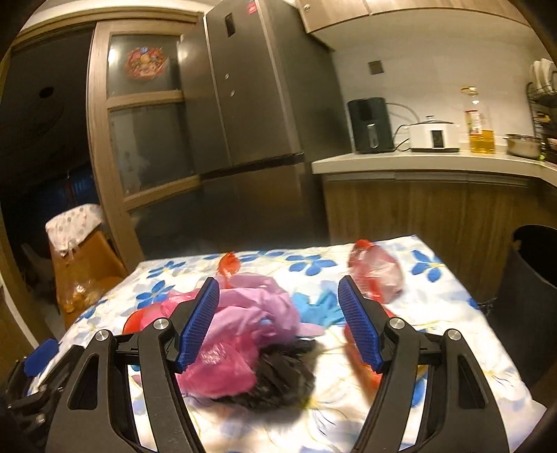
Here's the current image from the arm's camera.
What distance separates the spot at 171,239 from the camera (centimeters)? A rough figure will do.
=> 119 centimeters
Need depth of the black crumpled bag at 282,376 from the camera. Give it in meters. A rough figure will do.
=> 0.11 meters
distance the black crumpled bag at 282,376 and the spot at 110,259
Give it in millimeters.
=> 1235 millimeters
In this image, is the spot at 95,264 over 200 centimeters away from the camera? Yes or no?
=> No
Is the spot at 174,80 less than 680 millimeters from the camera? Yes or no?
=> No
